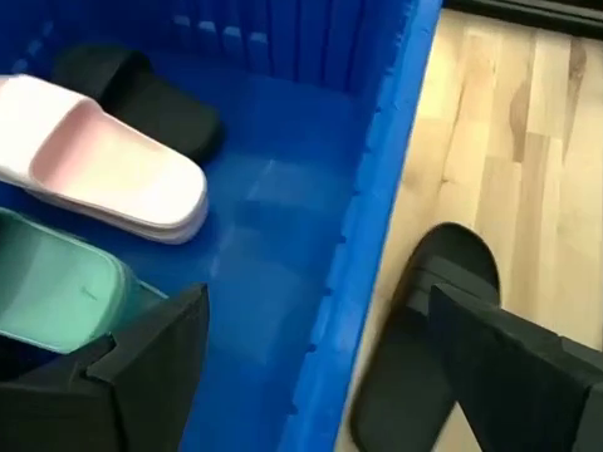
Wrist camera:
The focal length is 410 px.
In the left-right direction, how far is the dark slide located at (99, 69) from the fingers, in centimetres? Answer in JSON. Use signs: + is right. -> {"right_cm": -21.7}
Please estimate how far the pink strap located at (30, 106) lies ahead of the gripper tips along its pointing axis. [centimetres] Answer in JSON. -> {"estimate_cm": 27.4}
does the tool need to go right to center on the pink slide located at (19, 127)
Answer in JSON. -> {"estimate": false}
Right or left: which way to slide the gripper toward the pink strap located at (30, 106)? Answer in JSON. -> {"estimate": "left"}
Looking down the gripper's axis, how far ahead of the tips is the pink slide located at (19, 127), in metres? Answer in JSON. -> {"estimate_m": 0.258}
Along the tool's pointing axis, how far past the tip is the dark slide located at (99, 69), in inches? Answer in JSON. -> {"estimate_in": 15.2}
